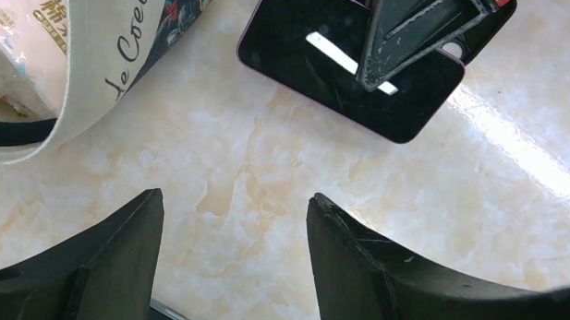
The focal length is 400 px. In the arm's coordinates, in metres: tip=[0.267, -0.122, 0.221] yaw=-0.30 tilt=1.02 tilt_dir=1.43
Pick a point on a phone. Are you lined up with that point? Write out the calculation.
Phone: at (301, 40)
Where the gripper would land if lowered vertically: (290, 203)
Error right in the image ≈ 0.020 m
Error up in the image ≈ 0.108 m
Image right, in the arm's axes = (cos(yaw), sin(yaw)) = (cos(-0.30), sin(-0.30)) = (0.955, -0.296)
Image up, in the arm's axes = (-sin(yaw), cos(yaw)) = (0.296, 0.955)
Move = error right × image right + error up × image up = 0.020 × (0.955, -0.296) + 0.108 × (0.296, 0.955) = (0.051, 0.097) m
Goal = tip + move = (0.267, -0.122) + (0.051, 0.097) = (0.318, -0.025) m
Length of the move = √(0.051² + 0.097²) = 0.110 m
Lined up (within 0.02 m)? 0.110 ≥ 0.02, so no
